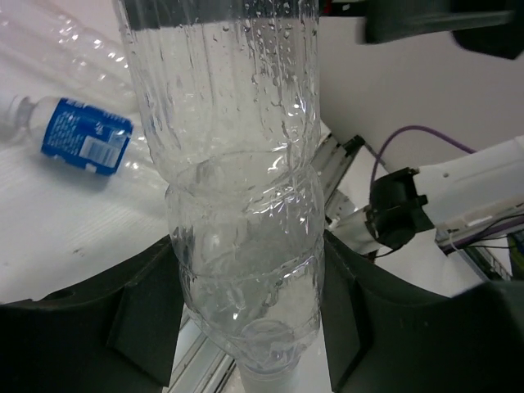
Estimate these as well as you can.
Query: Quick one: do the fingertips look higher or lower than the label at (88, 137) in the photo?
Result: Lower
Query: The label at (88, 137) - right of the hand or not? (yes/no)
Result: No
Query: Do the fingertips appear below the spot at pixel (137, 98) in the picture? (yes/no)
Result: Yes
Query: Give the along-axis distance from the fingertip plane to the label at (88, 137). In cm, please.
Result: About 15.6 centimeters
